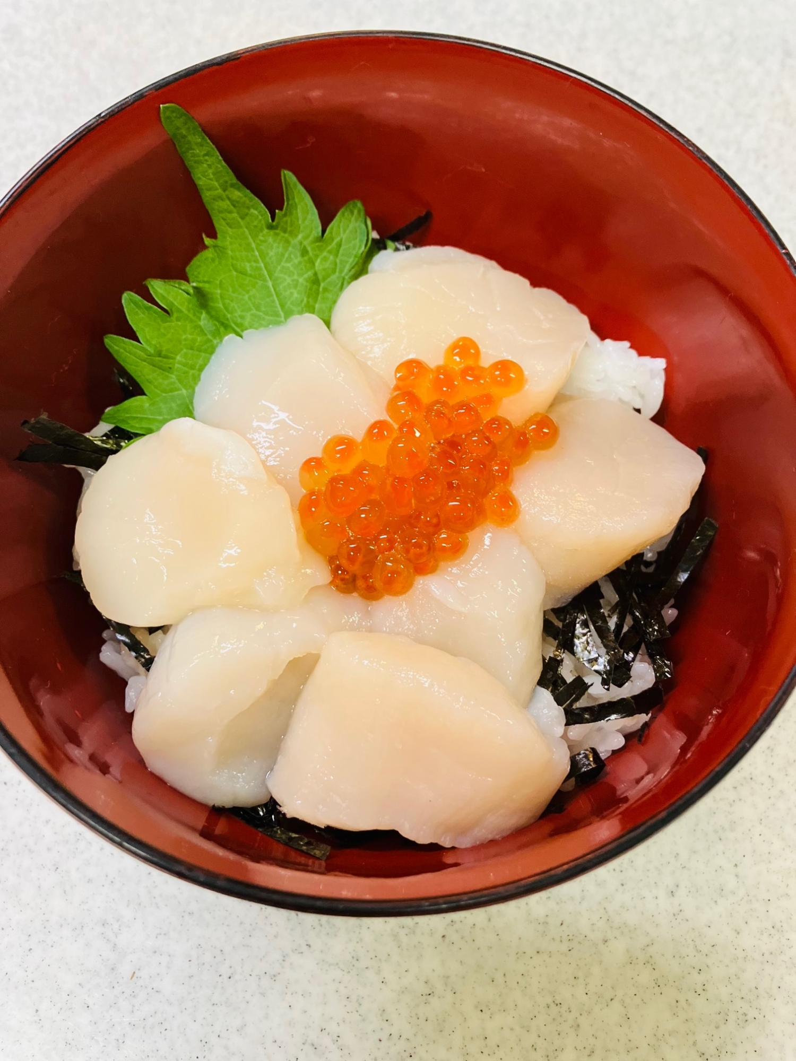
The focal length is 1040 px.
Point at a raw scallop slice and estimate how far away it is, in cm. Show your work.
Position in the image: (413, 747)
Endpoints: (292, 721), (563, 776)
Span in pixels = sqrt((563 - 292)**2 + (776 - 721)**2) = 277 px
Real span ~ 4.2 cm
Distance = focal length * real span / span in pixels = 1040 * 4.2 / 277 = 15.8 cm
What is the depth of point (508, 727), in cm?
15.5
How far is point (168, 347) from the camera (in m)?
0.19
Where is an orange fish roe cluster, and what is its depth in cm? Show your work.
Position in the image: (419, 474)
Endpoints: (330, 570), (521, 368)
Span in pixels = sqrt((521 - 330)**2 + (570 - 368)**2) = 278 px
Real span ~ 4.4 cm
Distance = focal length * real span / span in pixels = 1040 * 4.4 / 278 = 16.5 cm
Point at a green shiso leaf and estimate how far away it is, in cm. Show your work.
Position in the image: (230, 281)
Endpoints: (112, 421), (303, 189)
Span in pixels = sqrt((303 - 112)**2 + (421 - 189)**2) = 301 px
Real span ~ 5.5 cm
Distance = focal length * real span / span in pixels = 1040 * 5.5 / 301 = 19.0 cm
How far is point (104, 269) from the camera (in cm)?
18.3
